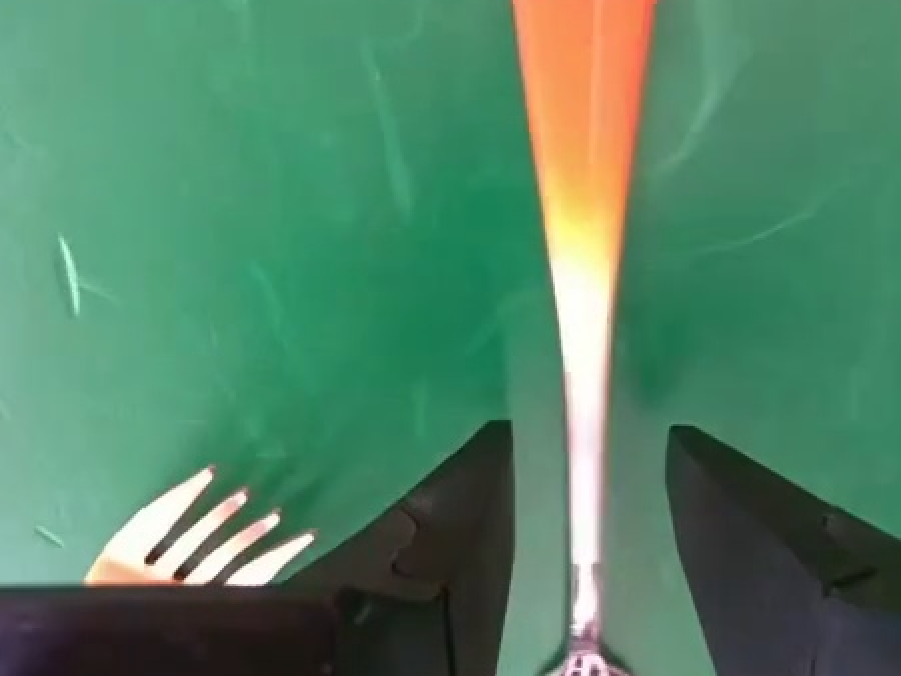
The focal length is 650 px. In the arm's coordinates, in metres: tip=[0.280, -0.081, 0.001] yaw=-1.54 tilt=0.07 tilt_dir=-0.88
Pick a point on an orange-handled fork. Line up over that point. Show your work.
Orange-handled fork: at (577, 315)
Spot straight below the gripper: (589, 433)
Offset right in the image ≈ -0.003 m
Offset up in the image ≈ 0.023 m
Image right, in the arm's axes = (cos(yaw), sin(yaw)) = (cos(-1.54), sin(-1.54)) = (0.031, -1.000)
Image up, in the arm's axes = (-sin(yaw), cos(yaw)) = (1.000, 0.031)
Move = offset right · image right + offset up · image up = -0.003 · (0.031, -1.000) + 0.023 · (1.000, 0.031) = (0.023, 0.004) m
Target = tip + move = (0.280, -0.081) + (0.023, 0.004) = (0.303, -0.077) m
Length of the move = √(0.023² + 0.004²) = 0.023 m
Lined up already (within 0.02 m)? 0.023 ≥ 0.02, so no
